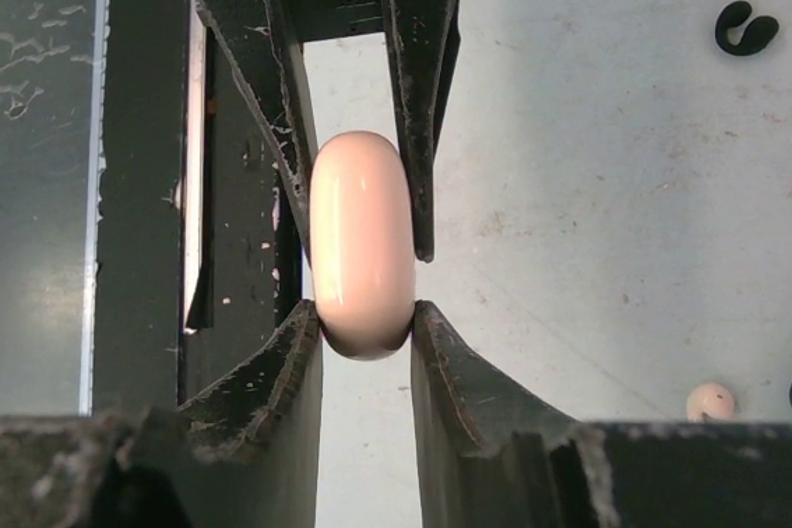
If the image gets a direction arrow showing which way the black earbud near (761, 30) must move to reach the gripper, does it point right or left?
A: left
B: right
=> A
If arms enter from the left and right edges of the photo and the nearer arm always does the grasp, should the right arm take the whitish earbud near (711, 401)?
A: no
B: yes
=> B
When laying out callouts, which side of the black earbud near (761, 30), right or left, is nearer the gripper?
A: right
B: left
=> B
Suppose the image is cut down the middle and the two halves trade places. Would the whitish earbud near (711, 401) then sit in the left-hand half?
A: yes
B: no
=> A
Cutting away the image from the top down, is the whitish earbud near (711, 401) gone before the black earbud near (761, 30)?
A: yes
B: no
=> B
